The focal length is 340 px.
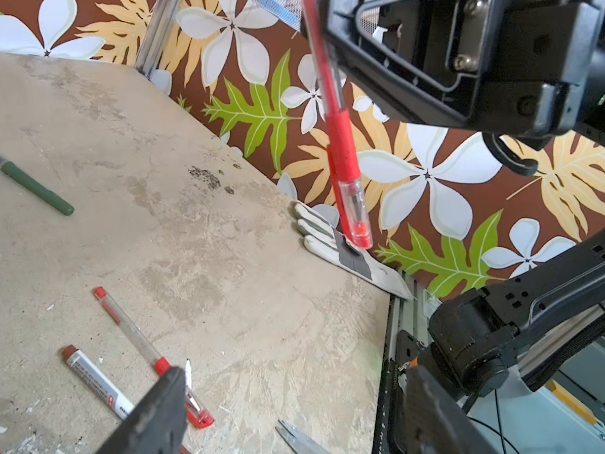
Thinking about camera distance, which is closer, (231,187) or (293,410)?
(293,410)

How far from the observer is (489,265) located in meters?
0.68

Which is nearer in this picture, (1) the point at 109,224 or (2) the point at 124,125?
(1) the point at 109,224

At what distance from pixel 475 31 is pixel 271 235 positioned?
0.44 meters

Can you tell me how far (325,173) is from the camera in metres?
0.73

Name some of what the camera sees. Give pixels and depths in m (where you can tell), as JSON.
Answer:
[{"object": "dark green pen", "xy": [32, 183], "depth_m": 0.343}, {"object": "red-and-clear pen", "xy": [329, 78]}]

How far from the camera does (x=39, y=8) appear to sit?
52.1 centimetres

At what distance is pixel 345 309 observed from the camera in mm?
526

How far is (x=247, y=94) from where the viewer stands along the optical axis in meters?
0.74

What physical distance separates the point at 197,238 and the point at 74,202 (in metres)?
0.14

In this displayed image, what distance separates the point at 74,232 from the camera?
0.34 metres

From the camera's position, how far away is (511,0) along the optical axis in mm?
135

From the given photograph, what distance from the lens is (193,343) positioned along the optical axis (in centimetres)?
33.6

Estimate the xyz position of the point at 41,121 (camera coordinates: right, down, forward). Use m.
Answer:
(-0.342, -0.130, 0.428)

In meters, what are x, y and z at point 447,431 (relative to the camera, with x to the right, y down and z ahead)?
(0.030, 0.040, 0.076)

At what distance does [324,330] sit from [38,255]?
32.5 centimetres

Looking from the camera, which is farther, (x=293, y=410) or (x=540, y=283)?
(x=540, y=283)

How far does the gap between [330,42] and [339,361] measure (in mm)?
386
